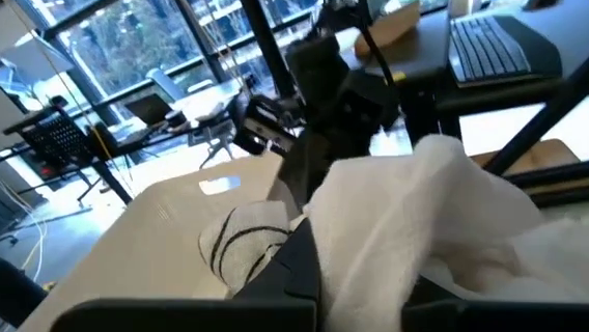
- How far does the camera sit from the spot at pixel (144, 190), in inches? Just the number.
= 23.2
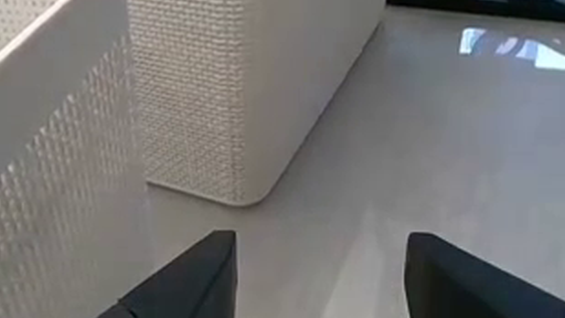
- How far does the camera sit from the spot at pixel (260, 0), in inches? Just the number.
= 12.4
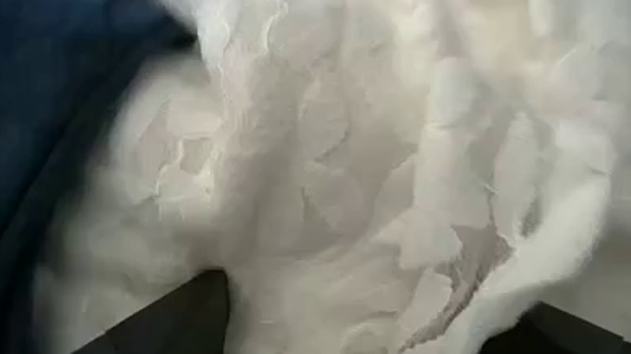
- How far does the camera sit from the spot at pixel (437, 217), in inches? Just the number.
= 3.7
